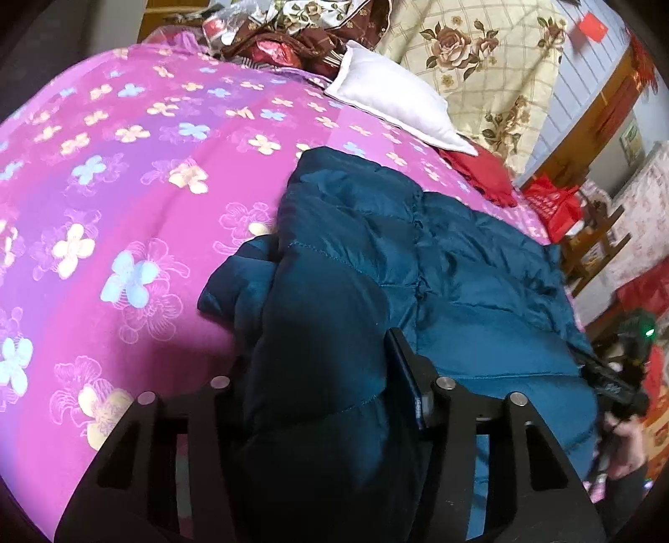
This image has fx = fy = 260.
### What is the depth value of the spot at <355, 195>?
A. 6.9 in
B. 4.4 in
A

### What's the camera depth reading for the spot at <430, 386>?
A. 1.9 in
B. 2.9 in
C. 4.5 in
B

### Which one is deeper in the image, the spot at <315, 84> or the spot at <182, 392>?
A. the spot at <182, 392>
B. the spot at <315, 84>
B

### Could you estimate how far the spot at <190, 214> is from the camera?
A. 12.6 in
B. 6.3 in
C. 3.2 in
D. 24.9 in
B

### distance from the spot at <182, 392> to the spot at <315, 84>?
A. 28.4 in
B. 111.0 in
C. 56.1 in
A

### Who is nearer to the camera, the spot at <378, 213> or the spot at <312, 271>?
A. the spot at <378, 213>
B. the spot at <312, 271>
B

